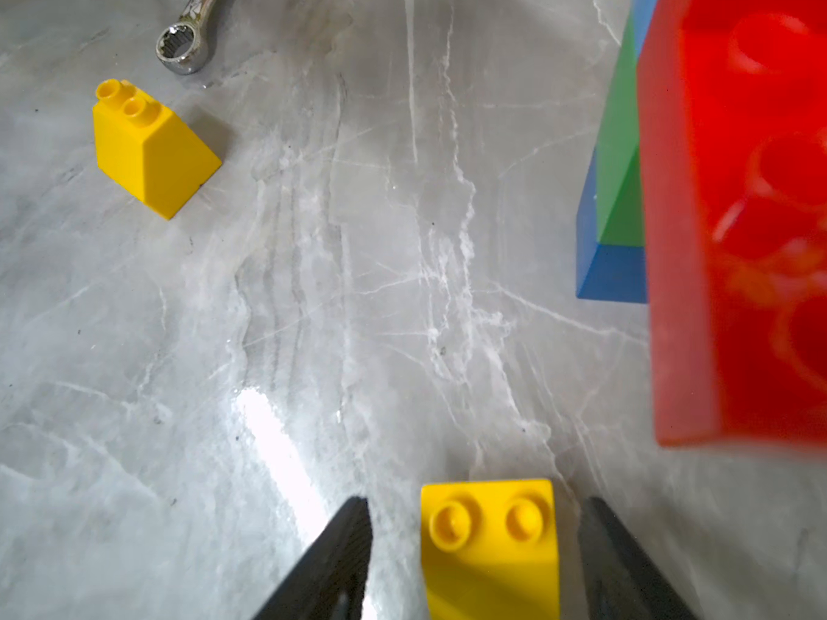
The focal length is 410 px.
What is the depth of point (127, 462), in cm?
13.6
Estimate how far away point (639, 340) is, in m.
0.136
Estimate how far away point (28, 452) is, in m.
0.140
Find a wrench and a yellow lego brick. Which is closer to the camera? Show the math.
Wrench: pixel (181, 50), depth ≈ 20.1 cm
Yellow lego brick: pixel (489, 524), depth ≈ 9.5 cm
Depths: 9.5 < 20.1
Closer to the camera: yellow lego brick
